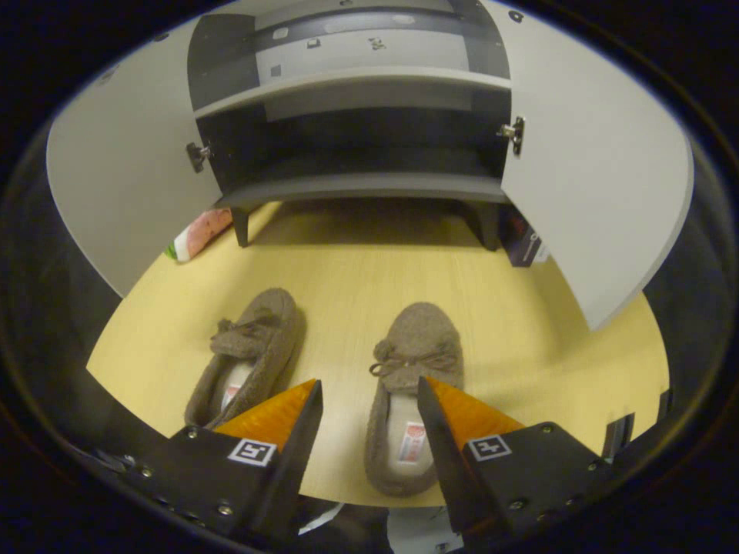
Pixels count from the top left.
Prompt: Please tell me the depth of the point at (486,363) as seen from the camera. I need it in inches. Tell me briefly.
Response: About 9.6 in from the camera.

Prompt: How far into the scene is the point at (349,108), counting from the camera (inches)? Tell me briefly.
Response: It's about 19.1 in away.

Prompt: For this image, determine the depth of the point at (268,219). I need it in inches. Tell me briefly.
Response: Maybe 19.8 in.

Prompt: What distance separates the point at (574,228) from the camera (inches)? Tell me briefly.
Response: Close to 5.8 in.

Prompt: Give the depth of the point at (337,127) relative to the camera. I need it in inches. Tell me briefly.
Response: The point at (337,127) sits about 20.8 in away.

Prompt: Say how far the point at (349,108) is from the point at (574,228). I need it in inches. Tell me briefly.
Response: ~23.4 in

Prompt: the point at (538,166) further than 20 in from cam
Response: No.

